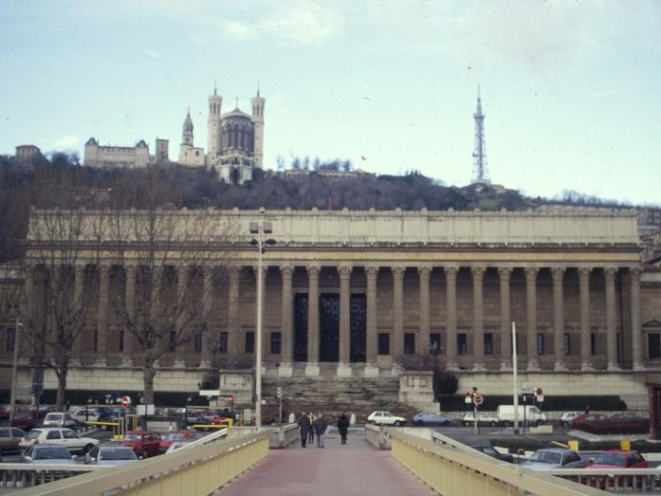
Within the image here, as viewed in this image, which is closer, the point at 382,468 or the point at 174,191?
the point at 382,468

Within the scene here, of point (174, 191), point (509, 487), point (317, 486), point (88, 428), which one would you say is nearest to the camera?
point (509, 487)

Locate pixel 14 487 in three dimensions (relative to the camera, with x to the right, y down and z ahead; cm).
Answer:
(-842, 640, 2456)

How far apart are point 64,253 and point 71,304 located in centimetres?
1157

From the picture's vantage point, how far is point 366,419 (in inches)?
2879

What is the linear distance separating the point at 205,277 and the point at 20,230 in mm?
12695

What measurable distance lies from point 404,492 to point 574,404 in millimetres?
60623

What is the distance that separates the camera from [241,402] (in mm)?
74246

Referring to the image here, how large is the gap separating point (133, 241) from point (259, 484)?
170ft

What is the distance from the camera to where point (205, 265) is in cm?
6493

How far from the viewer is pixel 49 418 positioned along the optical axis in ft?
179

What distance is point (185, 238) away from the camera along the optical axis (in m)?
65.4

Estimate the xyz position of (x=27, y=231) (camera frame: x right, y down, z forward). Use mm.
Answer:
(-20034, -1064, 60802)

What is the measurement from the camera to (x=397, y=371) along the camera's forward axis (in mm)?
79878

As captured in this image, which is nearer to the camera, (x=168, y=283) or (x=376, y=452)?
(x=376, y=452)

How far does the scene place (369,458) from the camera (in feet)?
110

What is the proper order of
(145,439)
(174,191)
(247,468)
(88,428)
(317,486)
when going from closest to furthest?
(317,486) → (247,468) → (145,439) → (88,428) → (174,191)

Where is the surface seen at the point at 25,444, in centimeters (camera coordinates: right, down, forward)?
(-1457, 936, 4393)

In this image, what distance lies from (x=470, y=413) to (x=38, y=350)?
32.5 m

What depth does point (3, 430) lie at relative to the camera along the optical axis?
150 feet

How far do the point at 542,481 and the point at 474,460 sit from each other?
14.3ft

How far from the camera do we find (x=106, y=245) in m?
72.2

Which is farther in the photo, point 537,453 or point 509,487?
point 537,453
